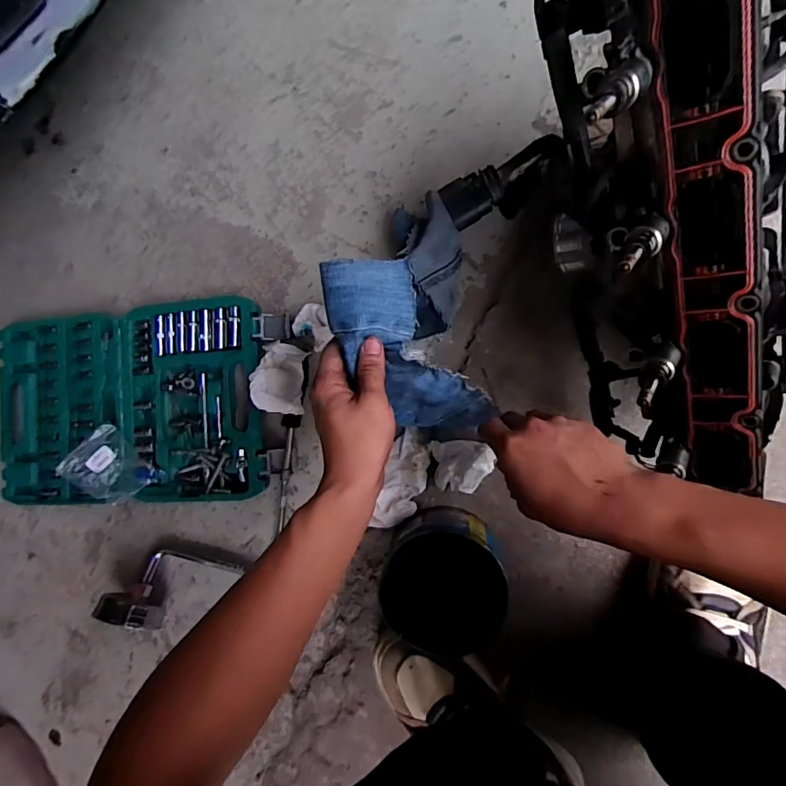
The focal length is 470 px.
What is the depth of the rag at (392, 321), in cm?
40.7
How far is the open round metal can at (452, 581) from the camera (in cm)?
49.3
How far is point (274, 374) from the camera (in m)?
0.507
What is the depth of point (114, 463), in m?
0.546
